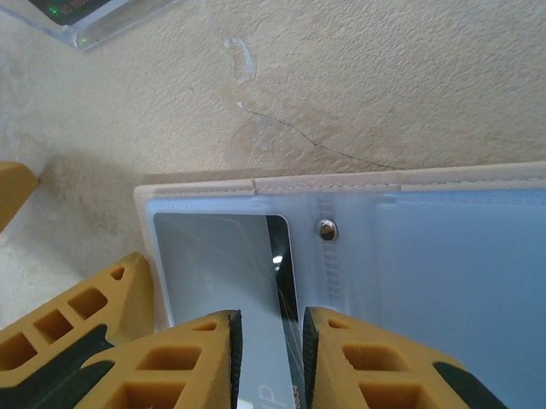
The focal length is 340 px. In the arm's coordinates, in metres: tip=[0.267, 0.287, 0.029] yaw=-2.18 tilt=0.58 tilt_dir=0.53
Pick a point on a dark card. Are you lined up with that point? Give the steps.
Dark card: pixel (285, 256)
Going straight down, the gripper lands at: (300, 297)
Offset right in the picture ≈ -0.006 m
Offset up in the picture ≈ 0.013 m
Picture right, in the arm's axes = (cos(yaw), sin(yaw)) = (cos(-2.18), sin(-2.18)) = (-0.572, -0.820)
Picture up, in the arm's axes = (-sin(yaw), cos(yaw)) = (0.820, -0.572)
Move = offset right × picture right + offset up × picture up = -0.006 × (-0.572, -0.820) + 0.013 × (0.820, -0.572) = (0.014, -0.003) m
New position = tip + move = (0.267, 0.287) + (0.014, -0.003) = (0.281, 0.284) m
Distance to move = √(0.014² + (-0.003)²) = 0.014 m
Lined up (within 0.02 m)? 0.014 < 0.02, so yes
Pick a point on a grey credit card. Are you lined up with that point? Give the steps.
Grey credit card: pixel (222, 264)
Going straight down, the gripper lands at: (300, 297)
Offset right in the picture ≈ -0.031 m
Offset up in the picture ≈ 0.005 m
Picture right, in the arm's axes = (cos(yaw), sin(yaw)) = (cos(-2.18), sin(-2.18)) = (-0.572, -0.820)
Picture up, in the arm's axes = (-sin(yaw), cos(yaw)) = (0.820, -0.572)
Move = offset right × picture right + offset up × picture up = -0.031 × (-0.572, -0.820) + 0.005 × (0.820, -0.572) = (0.022, 0.023) m
New position = tip + move = (0.267, 0.287) + (0.022, 0.023) = (0.289, 0.310) m
Distance to move = √(0.022² + 0.023²) = 0.032 m
Lined up (within 0.02 m)? 0.032 ≥ 0.02, so no
